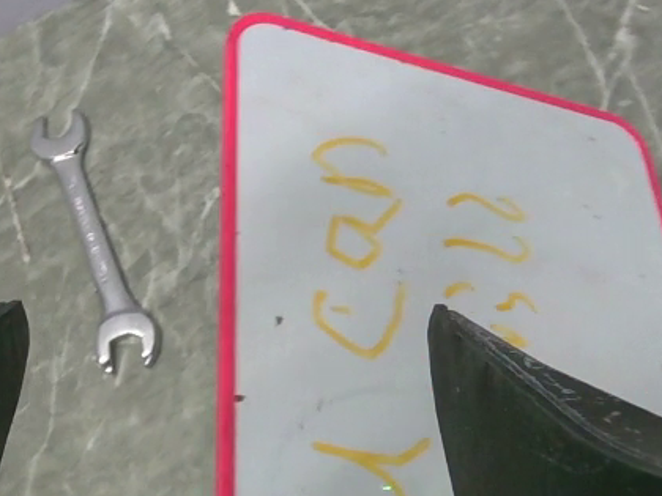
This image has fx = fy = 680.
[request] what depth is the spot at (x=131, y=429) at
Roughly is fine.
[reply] 17 in
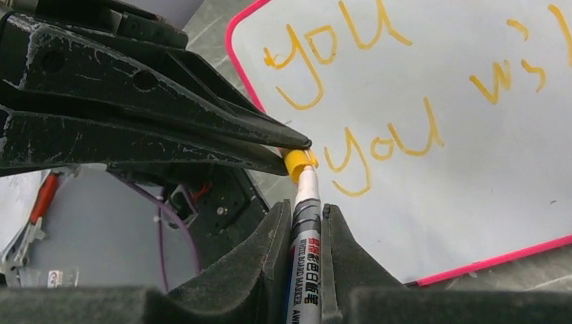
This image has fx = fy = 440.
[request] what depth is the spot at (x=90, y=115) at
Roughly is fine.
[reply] 6 in
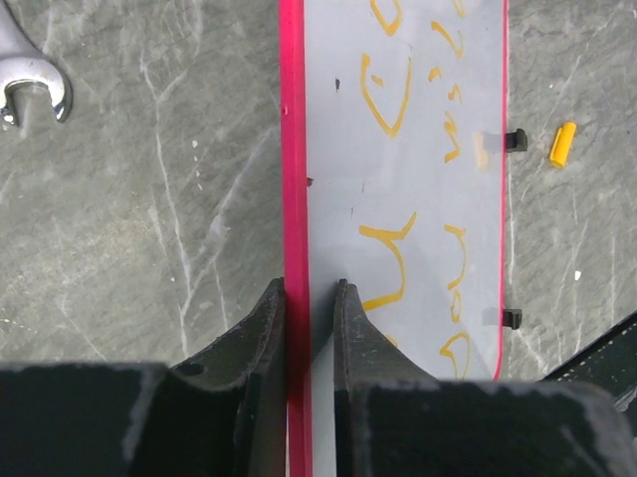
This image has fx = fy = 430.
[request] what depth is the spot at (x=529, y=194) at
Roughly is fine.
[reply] 15 in
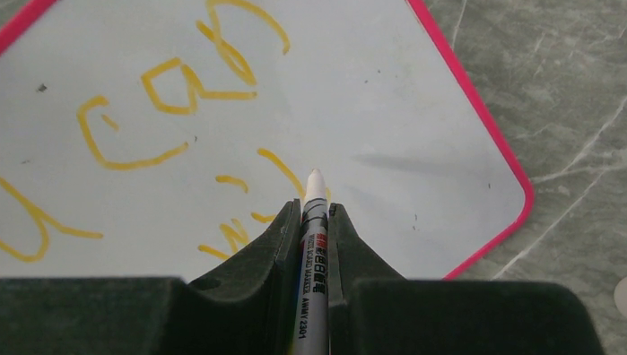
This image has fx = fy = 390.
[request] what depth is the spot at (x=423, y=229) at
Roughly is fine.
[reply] 10 in
